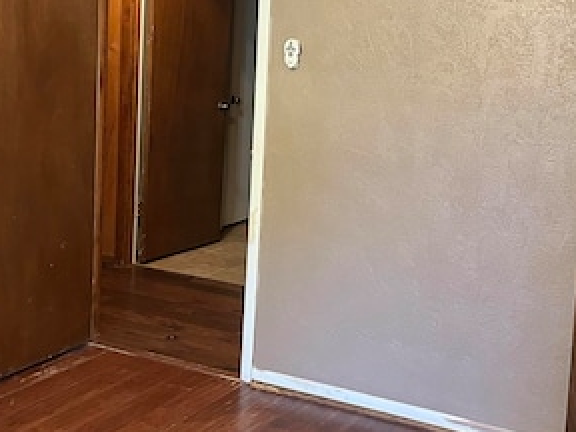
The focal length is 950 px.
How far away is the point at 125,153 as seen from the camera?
17.8 feet

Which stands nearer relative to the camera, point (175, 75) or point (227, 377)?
point (227, 377)

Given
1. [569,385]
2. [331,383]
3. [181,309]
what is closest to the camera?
[569,385]

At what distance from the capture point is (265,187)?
3.66m

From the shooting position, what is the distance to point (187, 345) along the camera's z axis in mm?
4233

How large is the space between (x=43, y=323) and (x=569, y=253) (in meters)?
2.07

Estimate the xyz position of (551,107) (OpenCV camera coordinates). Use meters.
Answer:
(0.86, -0.36, 3.08)

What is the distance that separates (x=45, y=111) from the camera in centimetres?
371

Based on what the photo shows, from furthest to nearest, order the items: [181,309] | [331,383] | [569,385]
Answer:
[181,309], [331,383], [569,385]

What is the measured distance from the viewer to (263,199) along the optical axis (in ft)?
12.0

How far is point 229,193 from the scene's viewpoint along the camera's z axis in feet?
21.4

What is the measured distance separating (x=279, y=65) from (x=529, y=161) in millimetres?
1000

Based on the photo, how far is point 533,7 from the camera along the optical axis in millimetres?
3046

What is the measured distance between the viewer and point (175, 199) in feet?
19.0

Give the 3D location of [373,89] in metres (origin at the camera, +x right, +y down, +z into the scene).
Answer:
(0.30, -0.45, 3.37)

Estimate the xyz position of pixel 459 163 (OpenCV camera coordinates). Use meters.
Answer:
(0.59, -0.18, 3.26)

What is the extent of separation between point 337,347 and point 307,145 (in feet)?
2.53

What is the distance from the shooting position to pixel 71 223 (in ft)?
13.0

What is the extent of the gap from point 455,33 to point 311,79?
578mm

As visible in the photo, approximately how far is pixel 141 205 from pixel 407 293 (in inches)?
97.7

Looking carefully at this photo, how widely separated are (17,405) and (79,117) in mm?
1169

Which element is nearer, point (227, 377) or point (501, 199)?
point (501, 199)

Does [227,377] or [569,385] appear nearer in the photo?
[569,385]
